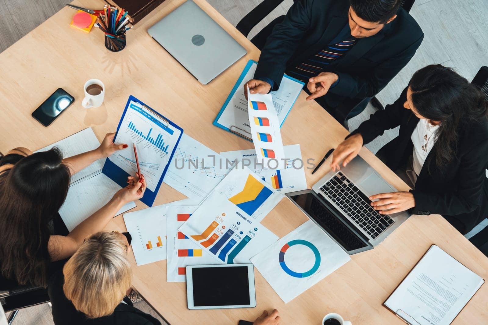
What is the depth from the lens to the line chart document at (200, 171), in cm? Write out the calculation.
Edges: (179, 140), (229, 170)
Real span across the line of sight ≈ 23.0 cm
Apparent span = √((229 − 179)² + (170 − 140)²) = 58 px
Focal length ≈ 390 px
Depth = focal length × real span ÷ apparent span = 390 × 23.0 ÷ 58 = 154.7 cm
